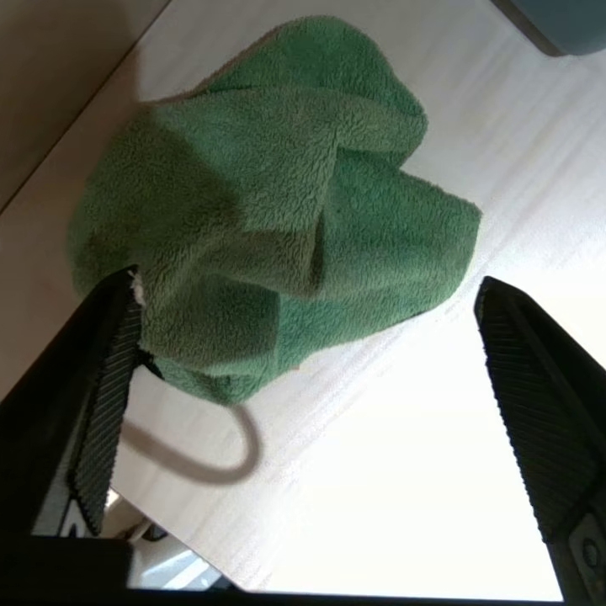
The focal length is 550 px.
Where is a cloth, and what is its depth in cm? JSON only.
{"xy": [268, 219], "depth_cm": 19.7}
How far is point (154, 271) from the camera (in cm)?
20.0
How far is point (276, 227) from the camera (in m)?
0.20
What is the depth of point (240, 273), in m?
0.21
